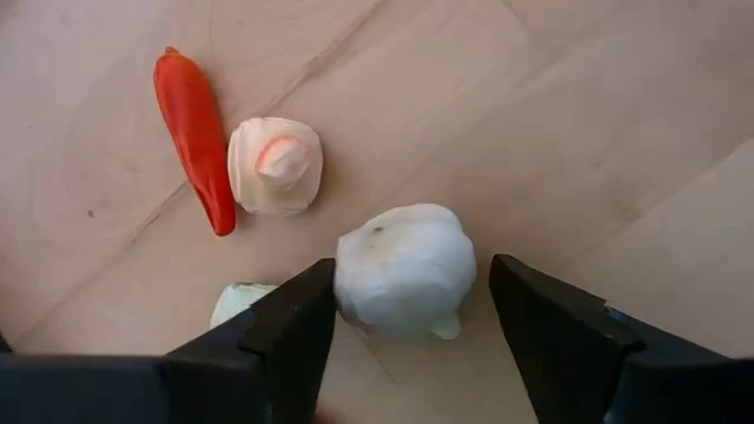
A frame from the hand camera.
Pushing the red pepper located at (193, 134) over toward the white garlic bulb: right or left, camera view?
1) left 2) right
2
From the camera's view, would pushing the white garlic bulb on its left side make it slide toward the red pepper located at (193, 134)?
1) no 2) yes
1
